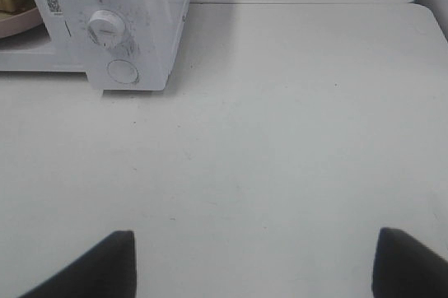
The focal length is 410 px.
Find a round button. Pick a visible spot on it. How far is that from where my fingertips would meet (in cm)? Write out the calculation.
Where the fingertips would meet: pixel (255, 258), depth ≈ 12.0 cm
Round button: pixel (122, 71), depth ≈ 49.4 cm
Forward = object depth − fingertip depth = 49.4 − 12.0 = 37.4 cm
Right of the fingertips ≈ -15.9 cm
Down from the fingertips ≈ -12.7 cm
Distance = √(forward² + right² + down²) = √(37.4² + (-15.9)² + (-12.7)²) = 42.6 cm
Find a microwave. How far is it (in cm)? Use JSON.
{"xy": [111, 27], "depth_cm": 43.5}
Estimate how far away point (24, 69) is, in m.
0.536
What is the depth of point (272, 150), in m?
0.461
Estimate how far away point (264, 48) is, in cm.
59.7
